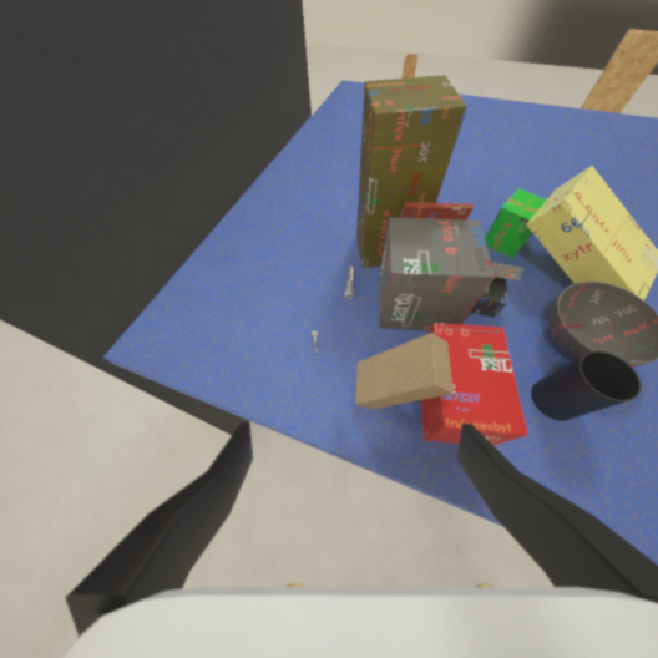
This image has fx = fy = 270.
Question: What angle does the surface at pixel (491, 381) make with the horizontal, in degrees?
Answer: 0°.

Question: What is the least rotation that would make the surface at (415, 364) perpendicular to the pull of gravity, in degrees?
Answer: 50°.

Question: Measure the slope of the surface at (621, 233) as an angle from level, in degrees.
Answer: 26°.

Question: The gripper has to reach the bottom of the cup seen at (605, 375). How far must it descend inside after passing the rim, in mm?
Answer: 80 mm.

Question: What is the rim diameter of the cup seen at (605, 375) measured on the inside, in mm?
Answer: 51 mm.

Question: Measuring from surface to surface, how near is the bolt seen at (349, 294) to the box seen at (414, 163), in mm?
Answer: 15 mm.

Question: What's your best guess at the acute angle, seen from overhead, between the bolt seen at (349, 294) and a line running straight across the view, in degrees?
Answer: 85°.

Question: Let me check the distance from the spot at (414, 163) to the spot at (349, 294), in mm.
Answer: 182 mm.

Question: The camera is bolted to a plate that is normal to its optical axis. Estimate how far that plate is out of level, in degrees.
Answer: 31°.

